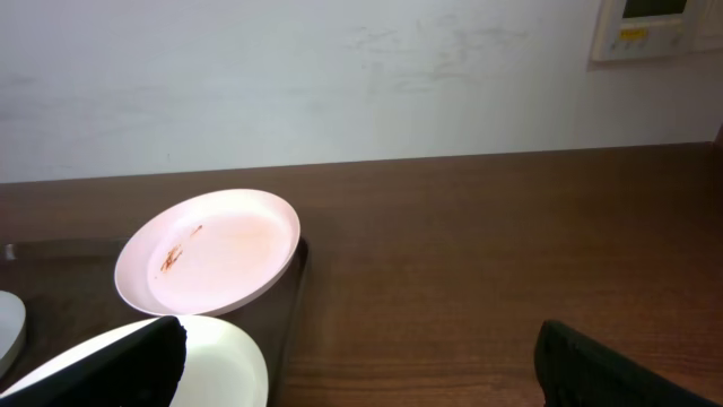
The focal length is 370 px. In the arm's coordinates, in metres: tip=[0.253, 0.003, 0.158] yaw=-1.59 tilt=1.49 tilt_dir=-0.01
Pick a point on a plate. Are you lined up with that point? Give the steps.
Plate: at (207, 256)
Spot straight below the gripper: below the picture
Offset right in the picture ≈ -0.179 m
Offset up in the picture ≈ 0.253 m
Picture right, in the arm's axes = (cos(yaw), sin(yaw)) = (cos(-1.59), sin(-1.59)) = (-0.019, -1.000)
Picture up, in the arm's axes = (-sin(yaw), cos(yaw)) = (1.000, -0.019)
Move = offset right · picture right + offset up · picture up = -0.179 · (-0.019, -1.000) + 0.253 · (1.000, -0.019) = (0.256, 0.174) m
Target = tip + move = (0.253, 0.003) + (0.256, 0.174) = (0.509, 0.177) m
Distance to move = √(0.256² + 0.174²) = 0.310 m
Lined up (within 0.02 m)? 0.310 ≥ 0.02, so no
